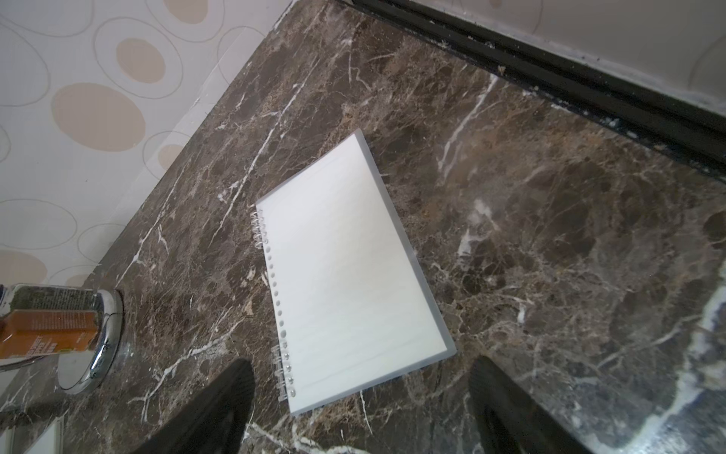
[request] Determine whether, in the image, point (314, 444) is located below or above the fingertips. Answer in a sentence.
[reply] Point (314, 444) appears below the fingertips in the image.
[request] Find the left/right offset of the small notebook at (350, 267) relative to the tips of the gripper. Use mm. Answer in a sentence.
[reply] The lateral move that lines the hand up with the small notebook at (350, 267) is 12 mm left.
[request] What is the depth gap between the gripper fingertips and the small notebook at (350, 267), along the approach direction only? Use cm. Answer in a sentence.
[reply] For the fingertips to be even with the small notebook at (350, 267), the arm must advance 13.3 cm.
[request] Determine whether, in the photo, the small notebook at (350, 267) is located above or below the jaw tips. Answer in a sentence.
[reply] The small notebook at (350, 267) appears above the jaw tips in the photo.
